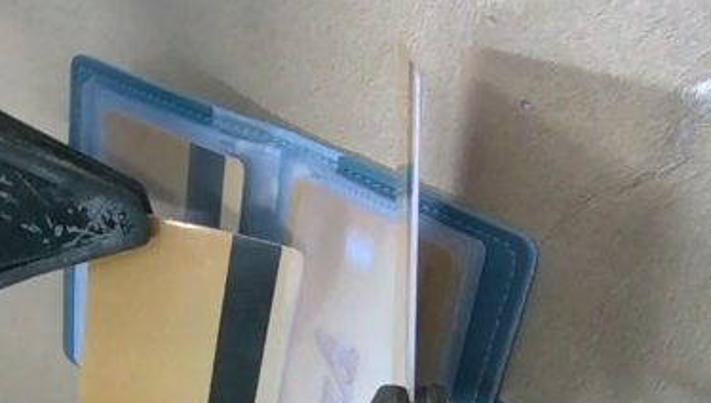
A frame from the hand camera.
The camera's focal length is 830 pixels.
### Say the depth of the surface at column 694, row 95. Answer in m. Number only.
0.146

### What distance is the surface at column 466, row 113 from the camera at (m)? Number only.
0.180

### Depth reading at the surface at column 103, row 57 (m)? Number only.
0.274

### distance from camera to the surface at column 0, row 318 (m)? Number only.
0.359

### How far is the surface at column 694, row 95 from the surface at column 103, row 57 (m)? Number only.
0.190

### How far is the surface at column 0, row 318 from the surface at column 337, row 29 (m)? Number only.
0.232

### Work out how far the surface at column 115, row 364 is from the camera's viewpoint. Answer in m. Number only.
0.224

